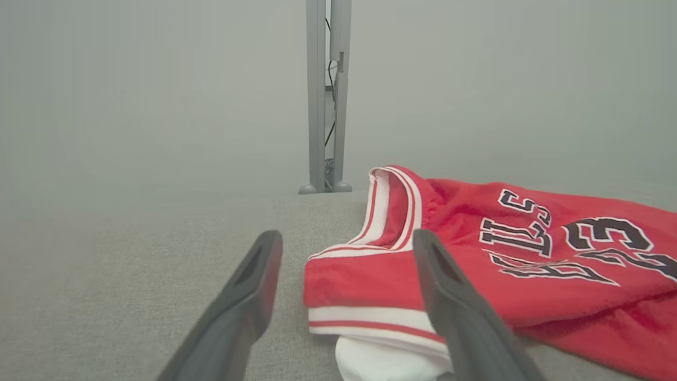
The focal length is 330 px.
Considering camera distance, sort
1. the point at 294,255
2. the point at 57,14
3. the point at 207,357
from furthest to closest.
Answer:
the point at 57,14, the point at 294,255, the point at 207,357

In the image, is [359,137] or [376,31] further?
[359,137]

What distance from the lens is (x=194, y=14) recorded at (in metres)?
0.515

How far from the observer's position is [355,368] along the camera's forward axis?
166mm

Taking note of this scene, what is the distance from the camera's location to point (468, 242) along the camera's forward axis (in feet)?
0.870

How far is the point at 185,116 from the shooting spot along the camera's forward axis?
23.10 inches

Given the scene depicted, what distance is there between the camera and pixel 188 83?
0.562m

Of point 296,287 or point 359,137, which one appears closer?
point 296,287

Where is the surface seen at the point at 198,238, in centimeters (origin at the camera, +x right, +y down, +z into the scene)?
(-12.8, 4.4, 30.7)

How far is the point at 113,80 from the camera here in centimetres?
54.3

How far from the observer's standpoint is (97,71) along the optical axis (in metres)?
0.534

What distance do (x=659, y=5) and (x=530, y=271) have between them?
0.744 meters

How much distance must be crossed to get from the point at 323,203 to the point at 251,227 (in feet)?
0.295

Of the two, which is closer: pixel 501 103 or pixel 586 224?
pixel 586 224

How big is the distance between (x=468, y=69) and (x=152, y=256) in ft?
1.950

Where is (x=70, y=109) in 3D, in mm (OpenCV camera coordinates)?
(-446, -135, 554)

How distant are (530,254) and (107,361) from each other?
0.296m

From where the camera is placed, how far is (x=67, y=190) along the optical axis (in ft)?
2.031

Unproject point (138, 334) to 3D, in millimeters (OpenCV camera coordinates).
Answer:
(-126, 91, 209)

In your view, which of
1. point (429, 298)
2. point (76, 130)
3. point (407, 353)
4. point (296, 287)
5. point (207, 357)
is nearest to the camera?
point (207, 357)

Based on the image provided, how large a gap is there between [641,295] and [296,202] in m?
0.313

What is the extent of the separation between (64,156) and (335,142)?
486 millimetres

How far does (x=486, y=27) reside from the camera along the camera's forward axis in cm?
57.9
